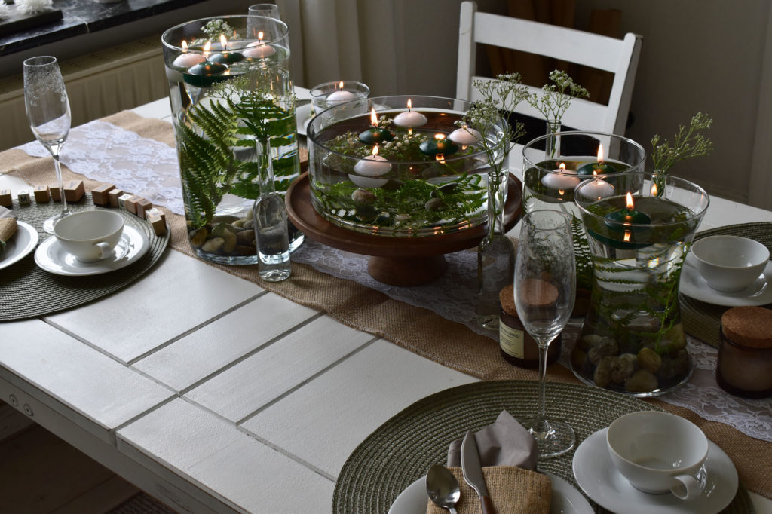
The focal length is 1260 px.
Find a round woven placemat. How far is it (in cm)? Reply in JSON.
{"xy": [461, 414], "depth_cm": 130.4}
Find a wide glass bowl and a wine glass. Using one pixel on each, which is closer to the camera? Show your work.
Wide glass bowl: pixel (399, 168), depth ≈ 143.3 cm
Wine glass: pixel (545, 307), depth ≈ 118.1 cm
Comparison: 118.1 < 143.3
Closer: wine glass
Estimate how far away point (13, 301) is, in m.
1.544
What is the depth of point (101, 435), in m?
1.337
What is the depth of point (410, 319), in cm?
148.0
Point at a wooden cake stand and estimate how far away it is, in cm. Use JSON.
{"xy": [393, 249], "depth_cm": 144.4}
